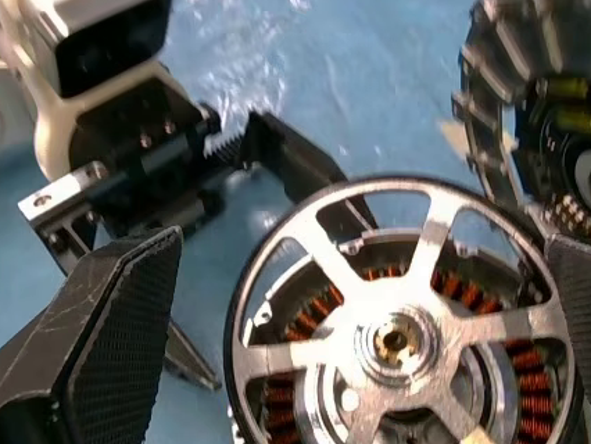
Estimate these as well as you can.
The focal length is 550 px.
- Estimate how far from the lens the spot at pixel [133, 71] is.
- Approximately 7.4 inches.
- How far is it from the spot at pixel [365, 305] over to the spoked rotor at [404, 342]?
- Approximately 0.5 inches.
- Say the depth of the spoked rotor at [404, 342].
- Approximately 4.8 inches.
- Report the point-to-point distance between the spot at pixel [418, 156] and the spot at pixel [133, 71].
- Approximately 4.7 inches.
